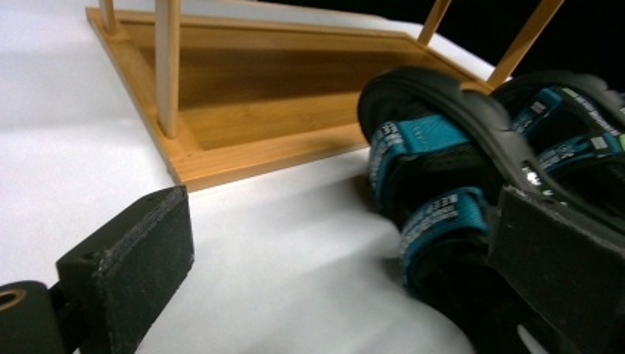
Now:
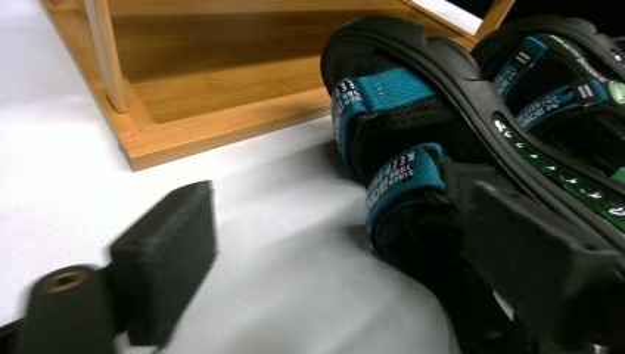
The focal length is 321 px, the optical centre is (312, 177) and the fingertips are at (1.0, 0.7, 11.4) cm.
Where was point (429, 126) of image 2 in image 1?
[463, 170]
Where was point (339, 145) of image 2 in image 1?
[375, 181]
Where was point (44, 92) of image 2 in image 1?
[100, 114]
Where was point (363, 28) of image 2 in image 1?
[402, 77]
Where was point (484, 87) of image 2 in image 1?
[514, 138]
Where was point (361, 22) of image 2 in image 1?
[400, 72]
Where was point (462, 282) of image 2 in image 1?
[490, 320]
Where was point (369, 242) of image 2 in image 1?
[403, 275]
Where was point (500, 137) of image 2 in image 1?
[529, 184]
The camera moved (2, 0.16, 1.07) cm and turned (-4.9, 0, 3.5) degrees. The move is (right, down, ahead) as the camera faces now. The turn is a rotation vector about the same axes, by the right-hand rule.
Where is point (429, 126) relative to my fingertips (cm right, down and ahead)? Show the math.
Match in image 1: (463, 170)
Lens distortion: small
Without the rotation = (463, 170) rotated by (4.9, 0, -3.5) degrees = (462, 133)
Shift in x = 462 - 429 = 33 px
Pixels from centre = 462 - 312 = 150 px
Depth = (focal length * move right - pixels from centre * move ahead) / shift = (321 * 2 - 150 * 1.07) / 33 = (642 - 160.5) / 33 = 481.5 / 33 = 14.6 cm
Right of the camera = (x - centre x) * depth / focal length = (429 - 312) * 14.6 / 321 = 5.3 cm
Down from the camera = (y - centre y) * depth / focal length = (126 - 177) * 14.6 / 321 = -2.3 cm
Offset = (right, down, depth) - fingertips = (5.3, -2.3, 14.6) - (1.0, 0.7, 11.4) = (4.3, -3.0, 3.2) cm
Would closing now pinch that exact spot? no
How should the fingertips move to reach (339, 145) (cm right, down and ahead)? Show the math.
Match in image 1: (375, 181)
Lens distortion: small
Without the rotation = (375, 181) rotated by (4.9, 0, -3.5) degrees = (374, 150)
Shift in x = 374 - 339 = 35 px
Pixels from centre = 374 - 312 = 62 px
Depth = (focal length * move right - pixels from centre * move ahead) / shift = (321 * 2 - 62 * 1.07) / 35 = (642 - 66.34) / 35 = 575.66 / 35 = 16.4 cm
Right of the camera = (x - centre x) * depth / focal length = (339 - 312) * 16.4 / 321 = 1.4 cm
Down from the camera = (y - centre y) * depth / focal length = (145 - 177) * 16.4 / 321 = -1.6 cm
Offset = (right, down, depth) - fingertips = (1.4, -1.6, 16.4) - (1.0, 0.7, 11.4) = (0.4, -2.3, 5.0) cm
Would closing now pinch that exact spot? no
